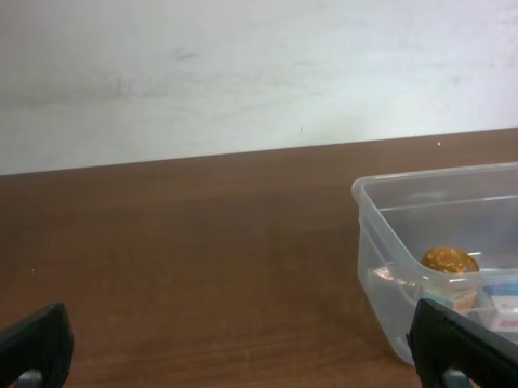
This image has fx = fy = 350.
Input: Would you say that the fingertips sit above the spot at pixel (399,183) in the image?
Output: no
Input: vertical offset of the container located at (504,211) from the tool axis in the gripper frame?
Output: down by 8.7 centimetres
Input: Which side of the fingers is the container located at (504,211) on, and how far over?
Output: right by 24.7 centimetres
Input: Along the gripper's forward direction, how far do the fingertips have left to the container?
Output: 22.1 centimetres
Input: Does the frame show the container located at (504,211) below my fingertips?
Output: no
